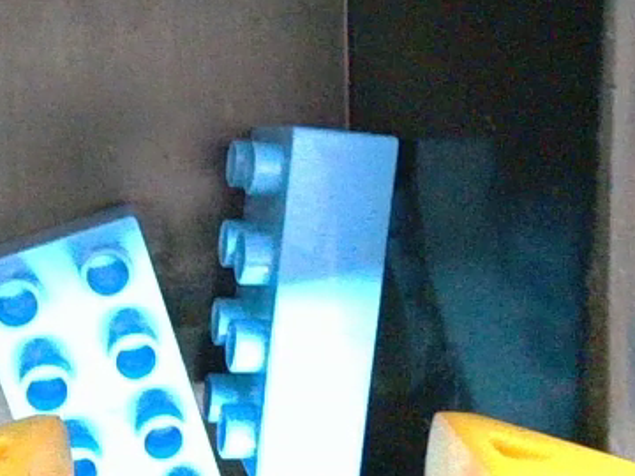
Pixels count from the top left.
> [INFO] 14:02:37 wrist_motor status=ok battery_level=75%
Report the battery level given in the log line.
75%
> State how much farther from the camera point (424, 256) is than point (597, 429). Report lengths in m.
0.036 metres
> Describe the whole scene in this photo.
Two blue toy building bricks with round studs lie against a brown surface, partly lit by bright light. A dark area fills the right side of the view. Yellow-orange gripper fingertips show at the bottom corners.
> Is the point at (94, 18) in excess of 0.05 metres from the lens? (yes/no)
yes
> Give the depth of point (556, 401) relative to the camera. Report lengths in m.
0.093 metres
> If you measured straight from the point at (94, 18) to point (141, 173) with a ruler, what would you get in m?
0.032 metres
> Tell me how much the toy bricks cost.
I can't tell the price of the bricks from the photo.
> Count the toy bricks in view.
There are two toy bricks in view.
